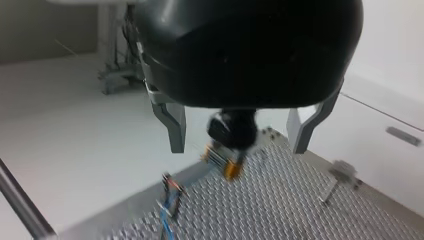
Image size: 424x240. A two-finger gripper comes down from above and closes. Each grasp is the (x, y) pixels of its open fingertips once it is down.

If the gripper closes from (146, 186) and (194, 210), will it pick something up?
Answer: Yes

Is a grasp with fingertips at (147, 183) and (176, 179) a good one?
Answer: No

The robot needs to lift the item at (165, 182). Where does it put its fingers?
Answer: [[154, 201], [185, 195]]

